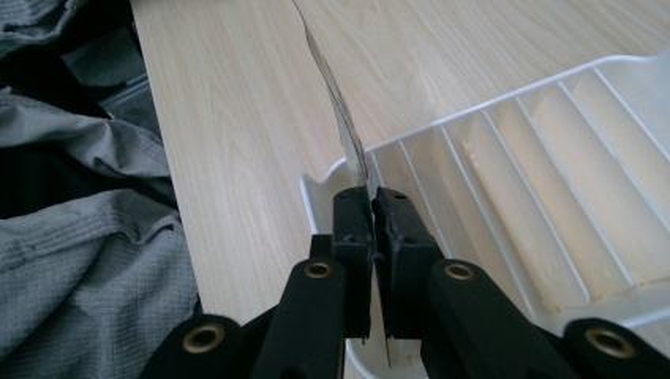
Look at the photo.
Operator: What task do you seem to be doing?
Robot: Moving a thin, flat item into or out of a tray.
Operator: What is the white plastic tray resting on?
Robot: A light wood-look tabletop.
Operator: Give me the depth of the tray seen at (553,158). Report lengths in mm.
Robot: 207 mm
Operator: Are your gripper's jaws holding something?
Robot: Yes, a thin object.
